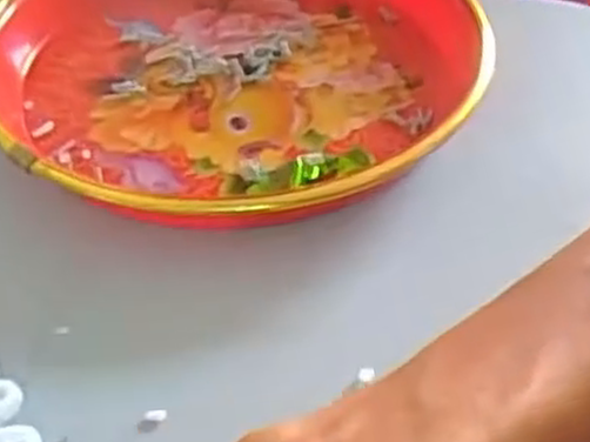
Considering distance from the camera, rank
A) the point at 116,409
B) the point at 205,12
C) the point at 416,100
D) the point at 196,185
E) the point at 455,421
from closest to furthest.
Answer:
the point at 455,421 → the point at 116,409 → the point at 196,185 → the point at 416,100 → the point at 205,12

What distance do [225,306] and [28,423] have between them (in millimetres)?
79

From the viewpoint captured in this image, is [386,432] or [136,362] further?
[136,362]

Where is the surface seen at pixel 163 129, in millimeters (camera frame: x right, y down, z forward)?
(-55, -38, 398)

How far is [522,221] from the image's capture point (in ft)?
1.372

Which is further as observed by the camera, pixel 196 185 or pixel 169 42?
pixel 169 42

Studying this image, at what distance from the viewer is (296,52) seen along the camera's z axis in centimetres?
43.7

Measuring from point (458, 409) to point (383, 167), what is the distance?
14.5cm

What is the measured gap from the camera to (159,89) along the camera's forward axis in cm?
41.8

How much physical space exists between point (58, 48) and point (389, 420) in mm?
287

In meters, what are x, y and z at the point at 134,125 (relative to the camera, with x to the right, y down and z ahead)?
(-0.068, -0.041, 0.401)

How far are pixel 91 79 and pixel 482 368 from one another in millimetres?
260

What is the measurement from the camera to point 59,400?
302 millimetres

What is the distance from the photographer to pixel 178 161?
384mm

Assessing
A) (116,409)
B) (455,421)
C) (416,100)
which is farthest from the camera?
(416,100)

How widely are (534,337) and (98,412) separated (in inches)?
5.64

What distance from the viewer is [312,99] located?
16.37 inches

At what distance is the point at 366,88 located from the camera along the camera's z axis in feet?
1.382

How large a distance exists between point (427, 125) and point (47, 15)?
182 millimetres

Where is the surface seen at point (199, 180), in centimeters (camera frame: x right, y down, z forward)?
(-3.8, -1.6, 37.3)

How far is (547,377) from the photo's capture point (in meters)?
0.220

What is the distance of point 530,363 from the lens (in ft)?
0.737
